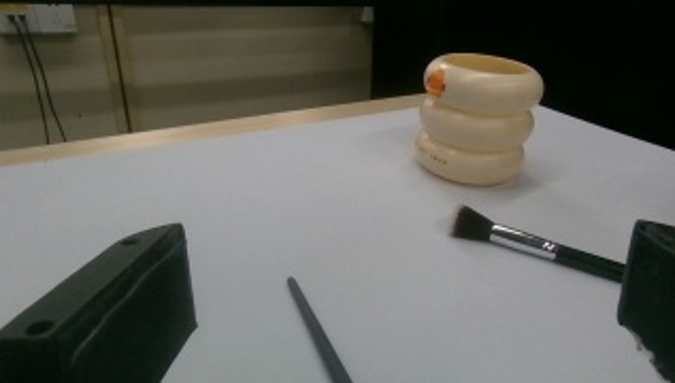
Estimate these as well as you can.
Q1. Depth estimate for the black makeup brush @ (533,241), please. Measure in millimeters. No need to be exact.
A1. 313 mm

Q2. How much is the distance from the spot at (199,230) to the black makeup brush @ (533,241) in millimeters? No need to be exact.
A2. 231 mm

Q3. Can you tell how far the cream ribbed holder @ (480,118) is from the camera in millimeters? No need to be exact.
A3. 378 mm

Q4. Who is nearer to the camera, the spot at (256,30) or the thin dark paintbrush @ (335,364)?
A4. The thin dark paintbrush @ (335,364)

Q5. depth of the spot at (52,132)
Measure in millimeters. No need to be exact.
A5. 1379 mm

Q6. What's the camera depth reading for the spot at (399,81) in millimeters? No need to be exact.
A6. 1552 mm

